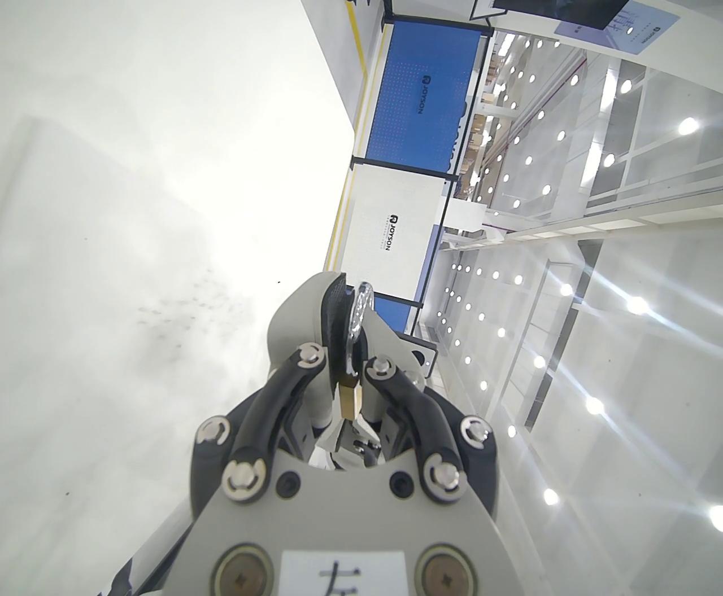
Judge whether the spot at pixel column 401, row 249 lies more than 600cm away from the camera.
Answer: no
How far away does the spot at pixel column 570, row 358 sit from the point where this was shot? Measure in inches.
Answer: 155in
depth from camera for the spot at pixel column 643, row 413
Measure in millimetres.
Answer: 2920mm
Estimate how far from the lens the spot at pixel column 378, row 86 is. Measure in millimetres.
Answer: 2758mm
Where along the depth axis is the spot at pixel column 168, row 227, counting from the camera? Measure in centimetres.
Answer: 20cm
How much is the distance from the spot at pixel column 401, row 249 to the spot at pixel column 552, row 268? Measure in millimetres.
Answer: 3296mm
